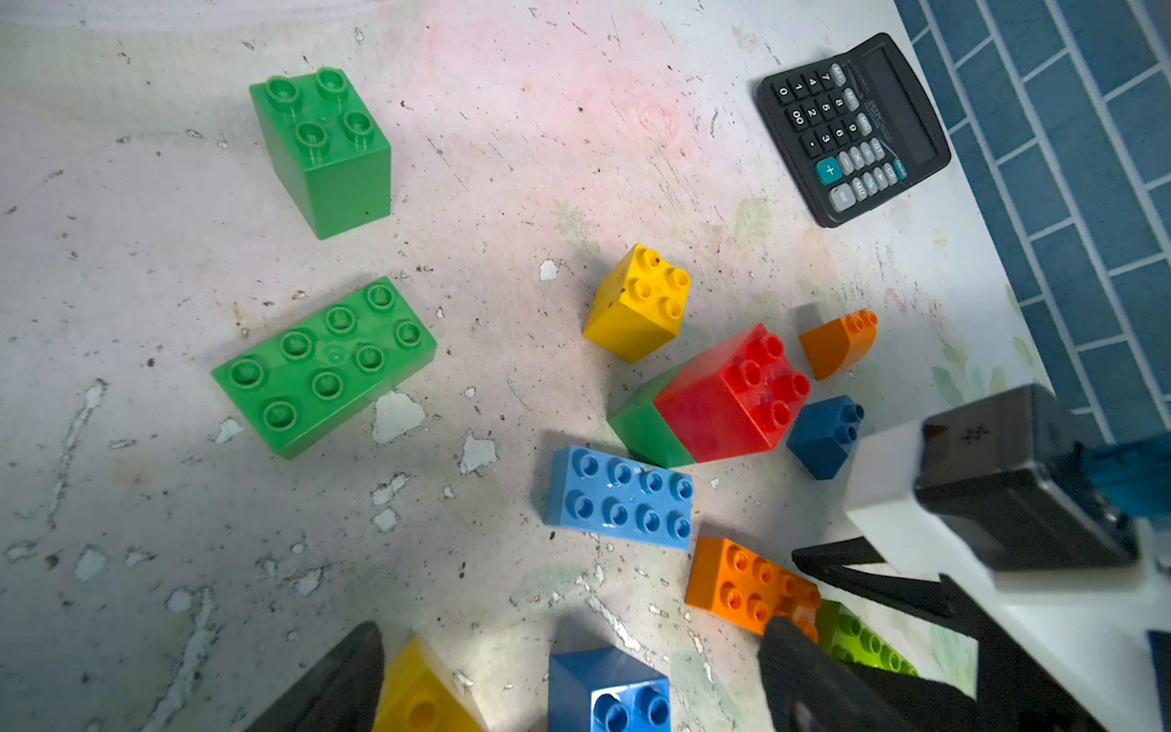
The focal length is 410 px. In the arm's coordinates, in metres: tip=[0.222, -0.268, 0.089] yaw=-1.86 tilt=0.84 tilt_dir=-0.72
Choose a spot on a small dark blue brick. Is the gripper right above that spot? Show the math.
Small dark blue brick: pixel (608, 690)
Spot straight below the gripper: (488, 581)
Error right in the image ≈ 0.032 m
Error up in the image ≈ -0.029 m
Image right, in the arm's axes = (cos(yaw), sin(yaw)) = (cos(-1.86), sin(-1.86)) = (-0.285, -0.958)
Image up, in the arm's axes = (-sin(yaw), cos(yaw)) = (0.958, -0.285)
Move = error right × image right + error up × image up = 0.032 × (-0.285, -0.958) + (-0.029) × (0.958, -0.285) = (-0.037, -0.022) m
Goal = tip + move = (0.222, -0.268) + (-0.037, -0.022) = (0.185, -0.290) m
Length of the move = √((-0.037)² + (-0.022)²) = 0.043 m
Lined up (within 0.02 m)? 0.043 ≥ 0.02, so no
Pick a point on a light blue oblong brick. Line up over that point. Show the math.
Light blue oblong brick: pixel (617, 498)
Spot straight below the gripper: (488, 581)
Error right in the image ≈ 0.047 m
Error up in the image ≈ 0.030 m
Image right, in the arm's axes = (cos(yaw), sin(yaw)) = (cos(-1.86), sin(-1.86)) = (-0.285, -0.958)
Image up, in the arm's axes = (-sin(yaw), cos(yaw)) = (0.958, -0.285)
Move = error right × image right + error up × image up = 0.047 × (-0.285, -0.958) + 0.030 × (0.958, -0.285) = (0.015, -0.054) m
Goal = tip + move = (0.222, -0.268) + (0.015, -0.054) = (0.237, -0.322) m
Length of the move = √(0.015² + (-0.054)²) = 0.056 m
Lined up before the move (within 0.02 m)? 0.056 ≥ 0.02, so no
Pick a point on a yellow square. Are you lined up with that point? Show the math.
Yellow square: pixel (638, 303)
Spot straight below the gripper: (488, 581)
Error right in the image ≈ 0.050 m
Error up in the image ≈ 0.106 m
Image right, in the arm's axes = (cos(yaw), sin(yaw)) = (cos(-1.86), sin(-1.86)) = (-0.285, -0.958)
Image up, in the arm's axes = (-sin(yaw), cos(yaw)) = (0.958, -0.285)
Move = error right × image right + error up × image up = 0.050 × (-0.285, -0.958) + 0.106 × (0.958, -0.285) = (0.087, -0.078) m
Goal = tip + move = (0.222, -0.268) + (0.087, -0.078) = (0.309, -0.346) m
Length of the move = √(0.087² + (-0.078)²) = 0.117 m
Lined up (within 0.02 m)? 0.117 ≥ 0.02, so no
